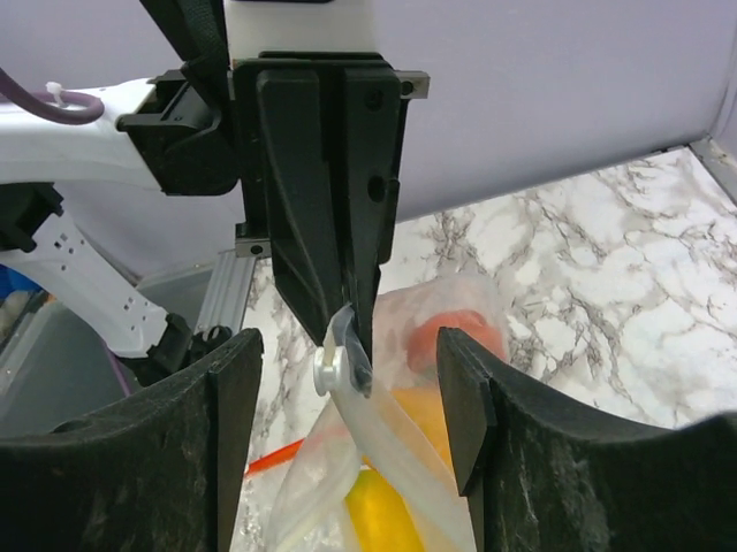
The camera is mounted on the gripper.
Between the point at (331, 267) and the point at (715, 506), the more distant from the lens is the point at (331, 267).
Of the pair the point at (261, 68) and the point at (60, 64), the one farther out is the point at (60, 64).
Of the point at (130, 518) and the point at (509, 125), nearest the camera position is the point at (130, 518).
